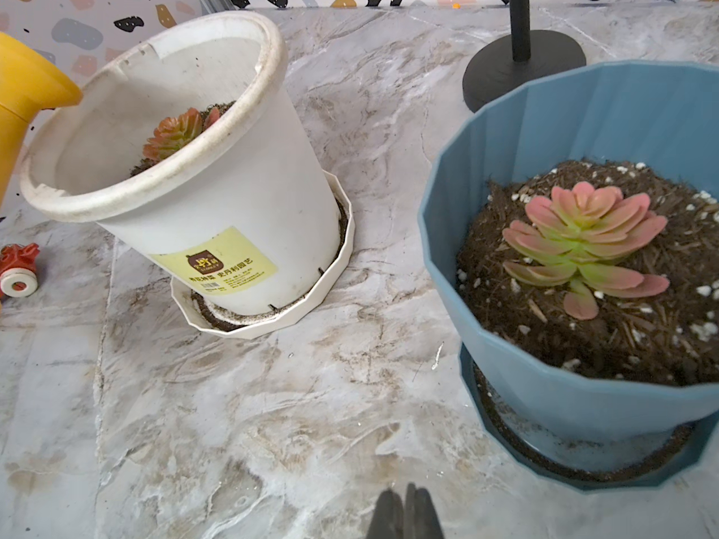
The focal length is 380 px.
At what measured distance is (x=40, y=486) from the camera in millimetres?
303

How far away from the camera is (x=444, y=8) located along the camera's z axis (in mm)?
486

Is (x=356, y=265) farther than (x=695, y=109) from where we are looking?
Yes

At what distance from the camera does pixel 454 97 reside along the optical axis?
38.2 centimetres

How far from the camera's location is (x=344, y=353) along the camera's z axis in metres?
0.269

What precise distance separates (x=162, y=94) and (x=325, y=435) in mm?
255

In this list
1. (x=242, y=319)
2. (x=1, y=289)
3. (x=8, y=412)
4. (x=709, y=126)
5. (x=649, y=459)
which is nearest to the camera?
(x=709, y=126)

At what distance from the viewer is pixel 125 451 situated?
11.51 inches

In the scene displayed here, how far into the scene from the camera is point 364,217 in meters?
0.335

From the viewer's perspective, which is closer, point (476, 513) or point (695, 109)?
point (695, 109)

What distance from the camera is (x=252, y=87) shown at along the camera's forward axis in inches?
7.97

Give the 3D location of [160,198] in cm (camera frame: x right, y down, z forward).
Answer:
(-9.2, -3.0, 19.4)

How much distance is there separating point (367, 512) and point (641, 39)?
0.437 meters

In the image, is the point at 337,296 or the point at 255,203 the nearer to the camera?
the point at 255,203

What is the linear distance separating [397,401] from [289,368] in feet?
0.281

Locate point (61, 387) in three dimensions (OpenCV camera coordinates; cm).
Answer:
(-25.0, 9.5, 35.2)

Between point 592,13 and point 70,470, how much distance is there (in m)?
0.600

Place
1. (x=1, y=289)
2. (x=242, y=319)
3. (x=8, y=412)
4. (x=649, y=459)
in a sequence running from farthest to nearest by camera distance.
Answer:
(x=1, y=289) > (x=8, y=412) > (x=242, y=319) > (x=649, y=459)

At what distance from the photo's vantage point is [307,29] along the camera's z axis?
1.882ft

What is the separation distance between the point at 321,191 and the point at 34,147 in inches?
6.65

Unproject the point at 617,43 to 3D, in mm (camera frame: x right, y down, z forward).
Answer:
(246, -200, 345)

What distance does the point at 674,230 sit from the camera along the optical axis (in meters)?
0.145

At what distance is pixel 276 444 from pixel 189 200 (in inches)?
5.92
